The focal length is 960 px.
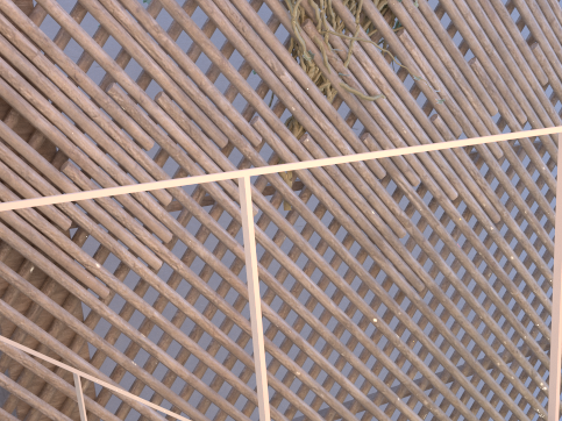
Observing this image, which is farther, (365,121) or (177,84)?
(365,121)

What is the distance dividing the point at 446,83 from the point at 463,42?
0.20 metres

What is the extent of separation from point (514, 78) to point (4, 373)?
2.05 metres

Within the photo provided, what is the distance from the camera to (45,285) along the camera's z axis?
8.66 feet

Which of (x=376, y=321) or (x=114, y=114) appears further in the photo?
(x=376, y=321)

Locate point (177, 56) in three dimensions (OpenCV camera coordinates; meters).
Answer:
(-0.28, -0.38, 2.80)

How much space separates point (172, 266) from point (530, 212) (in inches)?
60.1

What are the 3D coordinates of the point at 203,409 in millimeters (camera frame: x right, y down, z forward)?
(-241, 601, 2948)

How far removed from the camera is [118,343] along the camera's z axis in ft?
14.1

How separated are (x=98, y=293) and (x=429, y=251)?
4.15 ft

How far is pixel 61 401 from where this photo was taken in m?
2.69

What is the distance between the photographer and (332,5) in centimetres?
313

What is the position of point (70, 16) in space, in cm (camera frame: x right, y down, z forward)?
(-52, -45, 262)

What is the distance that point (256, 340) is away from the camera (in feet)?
4.36

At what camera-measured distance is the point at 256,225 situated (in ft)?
9.79

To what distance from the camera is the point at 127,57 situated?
2.78 metres

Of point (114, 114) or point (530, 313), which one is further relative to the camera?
point (530, 313)

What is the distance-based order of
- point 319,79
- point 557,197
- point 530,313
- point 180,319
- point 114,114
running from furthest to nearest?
1. point 530,313
2. point 319,79
3. point 180,319
4. point 114,114
5. point 557,197

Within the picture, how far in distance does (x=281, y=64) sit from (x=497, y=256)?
122 centimetres

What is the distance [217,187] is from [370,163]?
1.93ft

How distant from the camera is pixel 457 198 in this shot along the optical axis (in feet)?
11.7

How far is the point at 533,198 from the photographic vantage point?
148 inches

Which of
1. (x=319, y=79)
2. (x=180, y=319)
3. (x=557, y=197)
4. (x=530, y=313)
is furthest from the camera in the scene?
(x=530, y=313)
